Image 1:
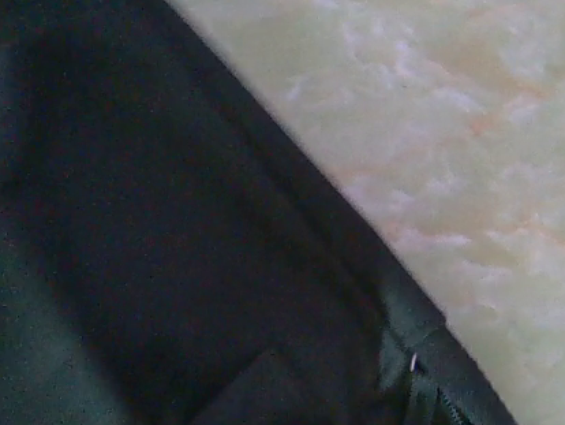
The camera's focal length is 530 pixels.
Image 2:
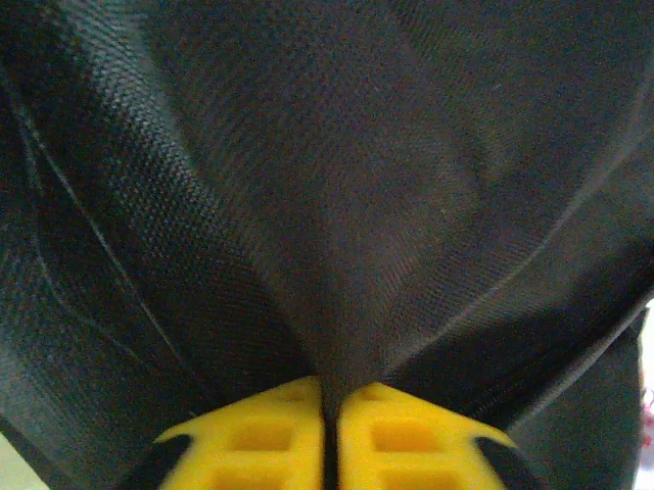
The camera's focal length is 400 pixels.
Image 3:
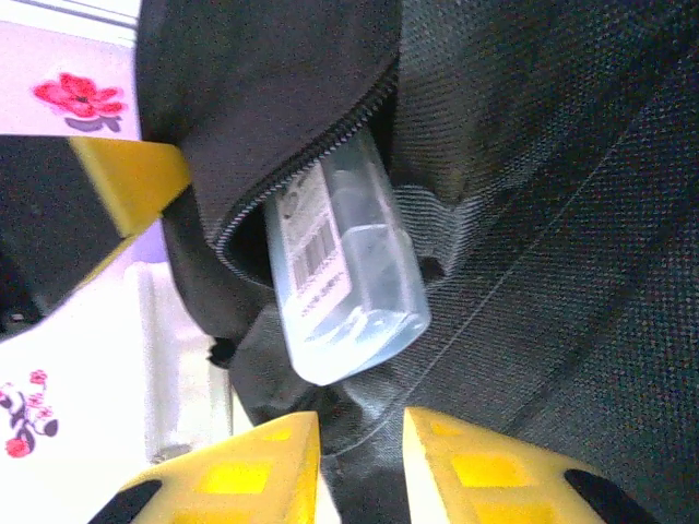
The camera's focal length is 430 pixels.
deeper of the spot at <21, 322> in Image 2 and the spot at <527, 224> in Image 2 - The spot at <527, 224> in Image 2.
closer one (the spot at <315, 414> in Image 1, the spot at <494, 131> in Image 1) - The spot at <315, 414> in Image 1.
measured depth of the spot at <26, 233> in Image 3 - 13 cm.
